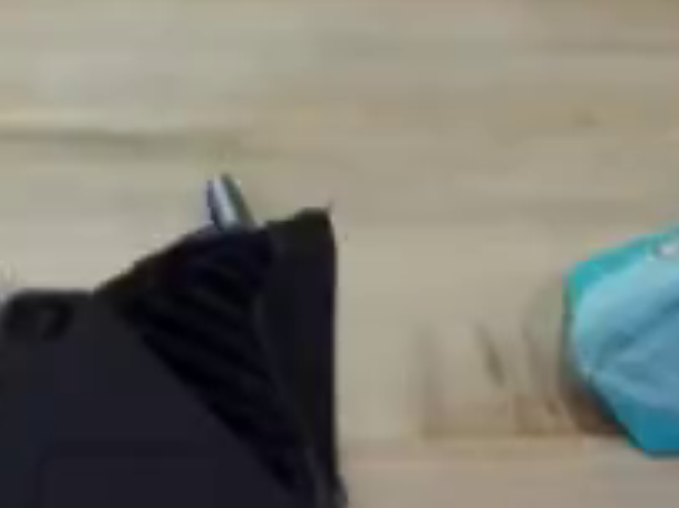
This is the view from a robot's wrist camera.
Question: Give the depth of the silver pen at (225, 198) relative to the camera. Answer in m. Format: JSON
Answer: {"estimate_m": 0.476}

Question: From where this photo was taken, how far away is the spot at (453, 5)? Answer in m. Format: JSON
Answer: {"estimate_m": 0.551}

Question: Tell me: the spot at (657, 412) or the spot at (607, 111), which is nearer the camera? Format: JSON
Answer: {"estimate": "spot at (657, 412)"}

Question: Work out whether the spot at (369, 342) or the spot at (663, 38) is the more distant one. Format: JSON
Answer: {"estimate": "spot at (663, 38)"}

